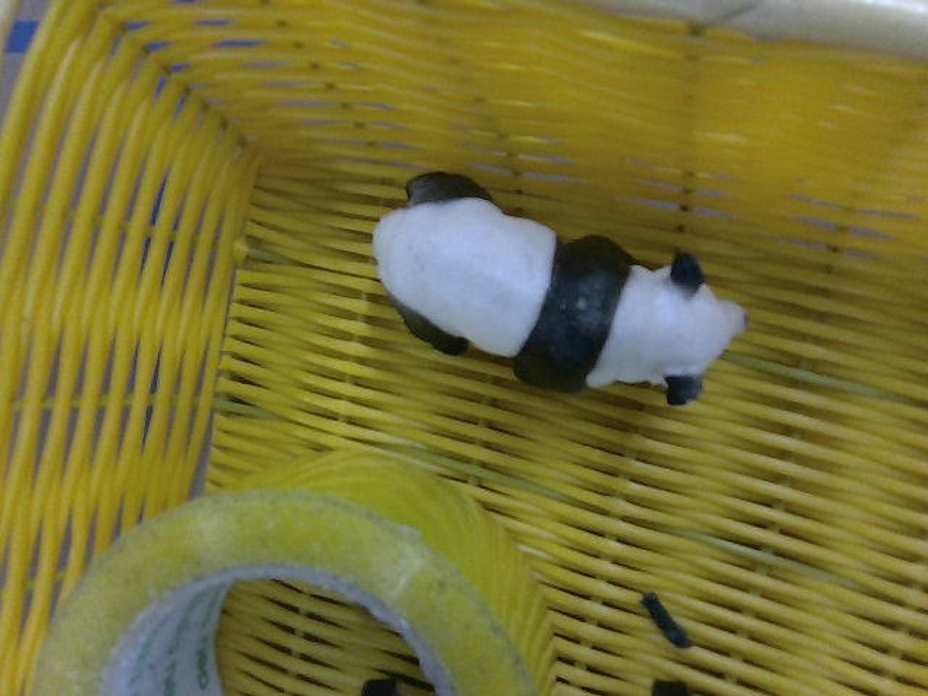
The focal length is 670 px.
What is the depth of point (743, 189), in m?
0.154
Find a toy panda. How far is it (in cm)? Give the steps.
Pixel: (582, 318)
Edges: (374, 237), (717, 356)
Size in pixels = sqrt((717 - 374)^2 + (356 - 237)^2) = 363 px
Real size: about 7.9 cm
Depth = focal length * real size / size in pixels = 670 * 7.9 / 363 = 14.6 cm
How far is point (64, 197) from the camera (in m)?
0.154
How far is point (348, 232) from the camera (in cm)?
19.0
